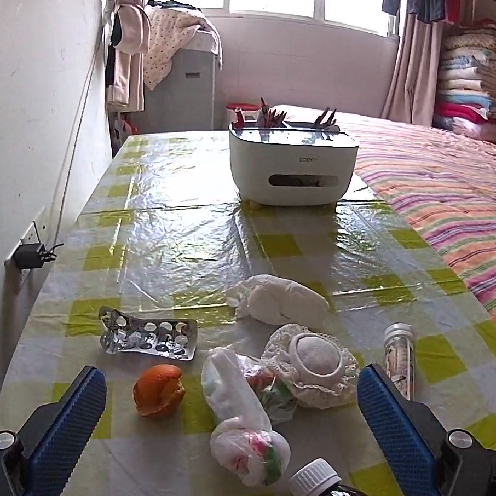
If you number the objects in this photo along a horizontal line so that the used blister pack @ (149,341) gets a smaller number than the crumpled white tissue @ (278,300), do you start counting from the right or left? left
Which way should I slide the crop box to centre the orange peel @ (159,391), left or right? left
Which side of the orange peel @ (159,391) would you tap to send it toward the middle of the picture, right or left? left
